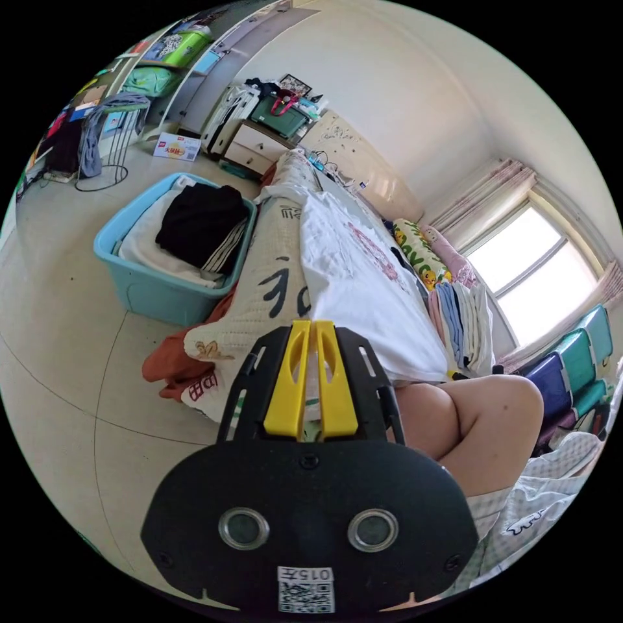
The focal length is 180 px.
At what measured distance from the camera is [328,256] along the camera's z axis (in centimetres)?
33.4

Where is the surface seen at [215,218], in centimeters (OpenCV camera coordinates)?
(-33.8, -34.3, 52.6)

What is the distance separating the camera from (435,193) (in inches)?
88.88

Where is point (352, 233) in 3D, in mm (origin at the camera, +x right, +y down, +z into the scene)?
(137, -289, 582)

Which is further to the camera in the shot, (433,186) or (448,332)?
(433,186)

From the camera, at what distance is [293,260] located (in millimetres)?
295

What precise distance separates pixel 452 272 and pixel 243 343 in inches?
87.93

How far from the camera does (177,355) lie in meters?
0.243

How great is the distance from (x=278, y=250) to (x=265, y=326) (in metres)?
0.158

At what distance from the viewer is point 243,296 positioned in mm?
266

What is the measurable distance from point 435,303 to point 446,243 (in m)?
1.638

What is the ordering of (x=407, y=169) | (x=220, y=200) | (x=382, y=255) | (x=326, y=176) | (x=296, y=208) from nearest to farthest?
(x=296, y=208) < (x=220, y=200) < (x=382, y=255) < (x=326, y=176) < (x=407, y=169)

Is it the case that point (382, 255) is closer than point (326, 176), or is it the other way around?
point (382, 255)

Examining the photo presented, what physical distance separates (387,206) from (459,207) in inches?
46.54

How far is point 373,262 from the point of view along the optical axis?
1.709 feet

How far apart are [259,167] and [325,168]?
0.705 meters

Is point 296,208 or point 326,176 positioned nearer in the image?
point 296,208

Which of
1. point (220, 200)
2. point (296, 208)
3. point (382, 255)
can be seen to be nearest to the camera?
point (296, 208)

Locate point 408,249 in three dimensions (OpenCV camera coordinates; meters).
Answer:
(1.116, -0.791, 1.878)

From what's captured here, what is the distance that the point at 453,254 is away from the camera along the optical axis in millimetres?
1648

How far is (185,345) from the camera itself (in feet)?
0.764

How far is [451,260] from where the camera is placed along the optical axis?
5.390 feet

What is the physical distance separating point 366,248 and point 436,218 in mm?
2850
